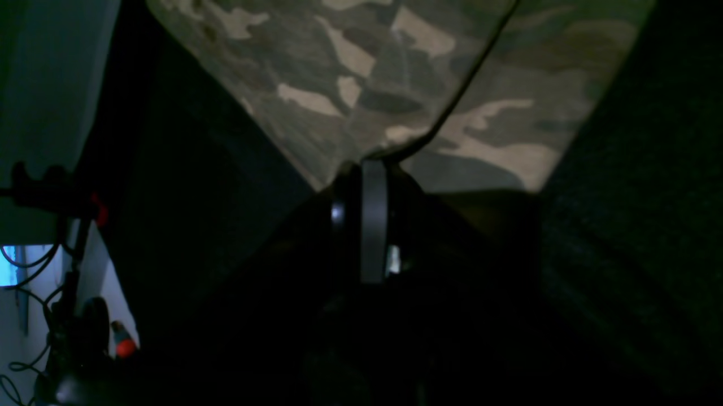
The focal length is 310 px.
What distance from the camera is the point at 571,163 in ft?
0.31

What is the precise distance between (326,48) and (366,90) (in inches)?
1.57

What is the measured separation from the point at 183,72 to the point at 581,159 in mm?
301

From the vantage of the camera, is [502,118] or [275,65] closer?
[502,118]

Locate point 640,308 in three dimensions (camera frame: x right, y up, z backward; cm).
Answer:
(7.6, -2.8, -8.4)

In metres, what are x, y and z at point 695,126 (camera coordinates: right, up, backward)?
(0.084, 0.020, -0.077)

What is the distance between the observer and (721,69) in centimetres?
7.3

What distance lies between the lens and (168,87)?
28.5 cm

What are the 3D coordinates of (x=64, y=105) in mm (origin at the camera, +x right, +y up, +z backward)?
(-441, 147, -437)

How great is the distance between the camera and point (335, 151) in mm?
147

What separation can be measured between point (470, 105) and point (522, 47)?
0.072ft

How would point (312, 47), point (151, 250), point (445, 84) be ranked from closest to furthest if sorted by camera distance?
1. point (445, 84)
2. point (312, 47)
3. point (151, 250)

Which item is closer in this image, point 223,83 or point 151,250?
point 223,83

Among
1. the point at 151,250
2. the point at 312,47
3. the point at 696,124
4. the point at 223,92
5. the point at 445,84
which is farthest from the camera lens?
the point at 151,250

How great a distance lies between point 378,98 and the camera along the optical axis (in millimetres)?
125

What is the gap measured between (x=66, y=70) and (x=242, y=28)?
415mm

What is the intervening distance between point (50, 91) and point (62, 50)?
6.2 centimetres

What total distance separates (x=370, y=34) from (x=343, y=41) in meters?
0.02

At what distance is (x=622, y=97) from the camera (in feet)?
0.28

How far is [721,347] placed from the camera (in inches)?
2.94

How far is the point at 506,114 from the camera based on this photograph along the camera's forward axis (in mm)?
98

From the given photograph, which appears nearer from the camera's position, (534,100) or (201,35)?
(534,100)

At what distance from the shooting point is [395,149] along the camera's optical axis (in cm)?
12.5
